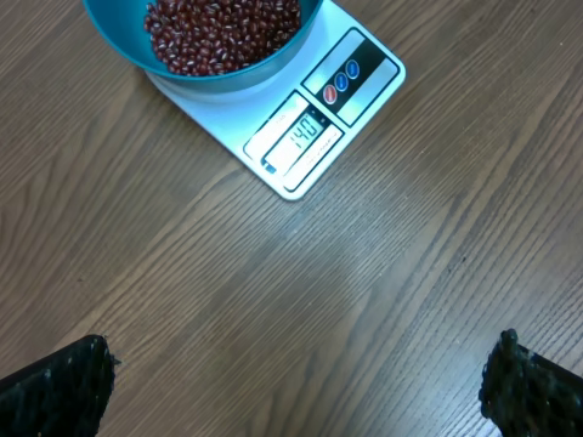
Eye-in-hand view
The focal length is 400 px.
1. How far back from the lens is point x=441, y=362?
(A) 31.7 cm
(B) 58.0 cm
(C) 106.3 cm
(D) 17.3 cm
A
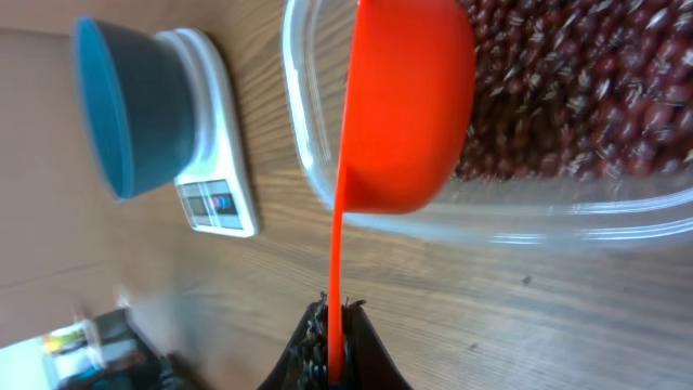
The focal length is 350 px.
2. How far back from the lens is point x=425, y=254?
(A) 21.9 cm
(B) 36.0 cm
A
